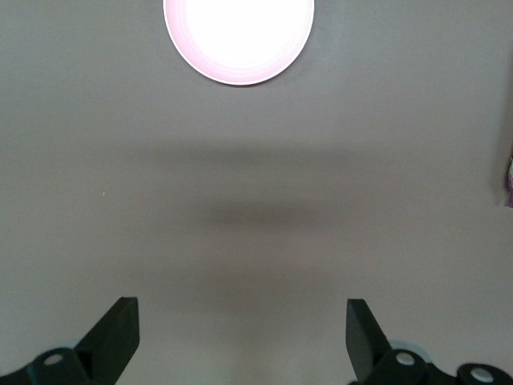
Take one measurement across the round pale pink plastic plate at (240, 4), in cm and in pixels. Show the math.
True size ≈ 19.5 cm
Opposite edges: (165, 16), (312, 16)
Size in pixels = 312 − 165 = 147 px
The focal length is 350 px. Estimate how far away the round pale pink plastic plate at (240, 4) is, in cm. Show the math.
Depth = focal length × true size ÷ size in pixels = 350 × 19.5 ÷ 147 = 46.4 cm
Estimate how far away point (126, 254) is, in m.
0.577
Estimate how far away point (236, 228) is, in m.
0.564
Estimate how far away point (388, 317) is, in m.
0.600
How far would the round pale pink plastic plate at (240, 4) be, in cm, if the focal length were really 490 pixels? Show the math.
Depth = focal length × true size ÷ size in pixels = 490 × 19.5 ÷ 147 = 65.0 cm
